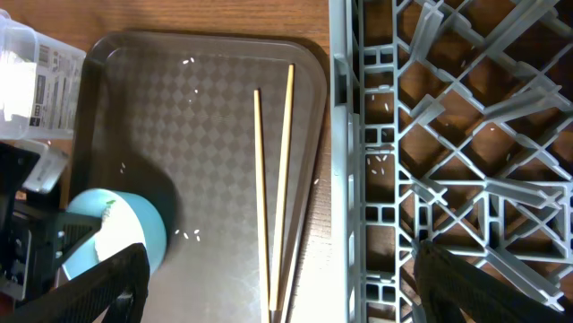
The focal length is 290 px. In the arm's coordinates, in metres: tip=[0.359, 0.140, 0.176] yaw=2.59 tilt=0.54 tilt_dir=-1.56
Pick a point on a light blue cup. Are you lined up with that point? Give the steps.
Light blue cup: pixel (88, 205)
Where the gripper would land: (327, 221)
Error right in the picture ≈ -0.282 m
Error up in the picture ≈ -0.011 m (measured parallel to the ground, though from here the point appears above the landing spot)
Picture right, in the arm's axes = (cos(yaw), sin(yaw)) = (cos(2.59), sin(2.59)) = (-0.852, 0.524)
Picture up, in the arm's axes = (-sin(yaw), cos(yaw)) = (-0.524, -0.852)
Move = error right · picture right + error up · picture up = -0.282 · (-0.852, 0.524) + (-0.011) · (-0.524, -0.852) = (0.246, -0.138) m
Goal = tip + move = (0.359, 0.140) + (0.246, -0.138) = (0.605, 0.002) m
Distance to move = √(0.246² + (-0.138)²) = 0.282 m
Lined up (within 0.02 m)? 0.282 ≥ 0.02, so no
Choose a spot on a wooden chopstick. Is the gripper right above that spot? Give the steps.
Wooden chopstick: pixel (275, 306)
Where the gripper would land: (327, 221)
Error right in the picture ≈ -0.068 m
Error up in the picture ≈ -0.104 m
Picture right, in the arm's axes = (cos(yaw), sin(yaw)) = (cos(2.59), sin(2.59)) = (-0.852, 0.524)
Picture up, in the arm's axes = (-sin(yaw), cos(yaw)) = (-0.524, -0.852)
Move = error right · picture right + error up · picture up = -0.068 · (-0.852, 0.524) + (-0.104) · (-0.524, -0.852) = (0.112, 0.053) m
Goal = tip + move = (0.359, 0.140) + (0.112, 0.053) = (0.471, 0.193) m
Distance to move = √(0.112² + 0.053²) = 0.124 m
Lined up (within 0.02 m)? 0.124 ≥ 0.02, so no
